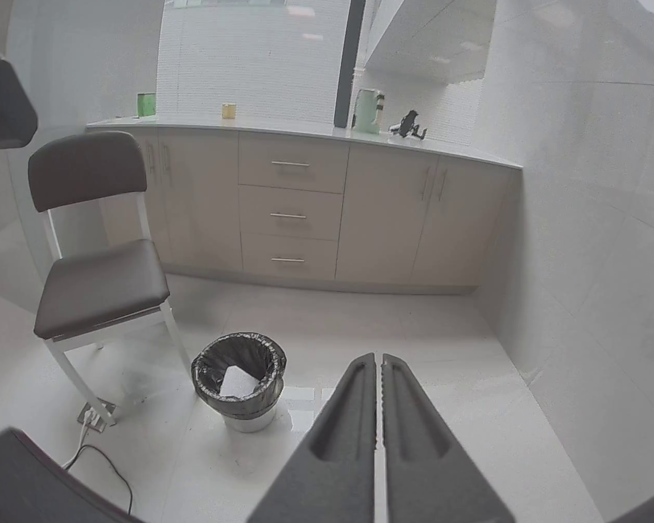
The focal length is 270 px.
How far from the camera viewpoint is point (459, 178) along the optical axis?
3.401 ft

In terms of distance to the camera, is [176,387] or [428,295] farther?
[428,295]

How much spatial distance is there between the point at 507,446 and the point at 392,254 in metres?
0.908

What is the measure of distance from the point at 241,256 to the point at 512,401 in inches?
50.99

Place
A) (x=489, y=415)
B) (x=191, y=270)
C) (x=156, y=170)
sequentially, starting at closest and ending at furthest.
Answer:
1. (x=489, y=415)
2. (x=156, y=170)
3. (x=191, y=270)

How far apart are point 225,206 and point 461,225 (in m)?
1.075

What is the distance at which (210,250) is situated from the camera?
4.057ft

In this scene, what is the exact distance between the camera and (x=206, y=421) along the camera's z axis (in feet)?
2.710

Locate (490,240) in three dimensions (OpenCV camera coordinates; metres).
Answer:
(0.822, -0.086, 1.194)

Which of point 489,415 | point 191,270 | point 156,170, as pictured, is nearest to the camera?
point 489,415

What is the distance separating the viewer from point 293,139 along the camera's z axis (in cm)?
97.7

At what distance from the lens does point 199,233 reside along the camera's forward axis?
1.191 m

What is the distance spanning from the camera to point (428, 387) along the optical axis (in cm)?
95.3

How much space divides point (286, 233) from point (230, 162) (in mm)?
381

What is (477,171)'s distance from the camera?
1016 millimetres

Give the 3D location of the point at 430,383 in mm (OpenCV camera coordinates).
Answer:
(385, 486, 968)

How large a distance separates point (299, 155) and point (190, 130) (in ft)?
1.537

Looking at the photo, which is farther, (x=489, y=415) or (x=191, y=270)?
(x=191, y=270)

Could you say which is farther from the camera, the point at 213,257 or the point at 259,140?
the point at 213,257

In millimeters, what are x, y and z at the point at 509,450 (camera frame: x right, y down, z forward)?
(562, 657, 675)

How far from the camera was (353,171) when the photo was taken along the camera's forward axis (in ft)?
3.398

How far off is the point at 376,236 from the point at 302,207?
35.6 cm

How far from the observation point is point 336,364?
3.525ft
